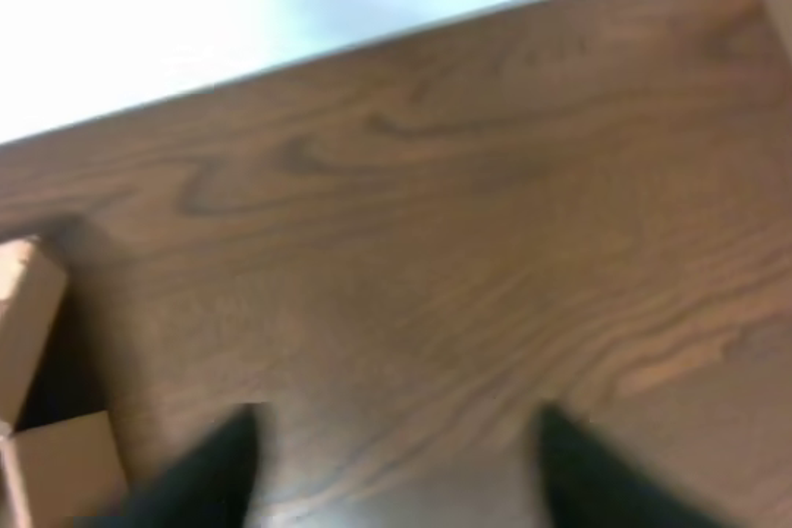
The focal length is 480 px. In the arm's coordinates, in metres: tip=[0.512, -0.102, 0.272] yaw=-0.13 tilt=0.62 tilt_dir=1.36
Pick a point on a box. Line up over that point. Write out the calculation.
Box: at (41, 475)
Spot straight below the gripper: (378, 374)
Error right in the image ≈ -0.197 m
Error up in the image ≈ -0.056 m
Image right, in the arm's axes = (cos(yaw), sin(yaw)) = (cos(-0.13), sin(-0.13)) = (0.992, -0.130)
Image up, in the arm's axes = (-sin(yaw), cos(yaw)) = (0.130, 0.992)
Move = error right · image right + error up · image up = -0.197 · (0.992, -0.130) + (-0.056) · (0.130, 0.992) = (-0.203, -0.030) m
New position = tip + move = (0.512, -0.102) + (-0.203, -0.030) = (0.309, -0.132) m
Distance to move = √((-0.203)² + (-0.030)²) = 0.205 m
Already lined up (within 0.02 m)? 0.205 ≥ 0.02, so no
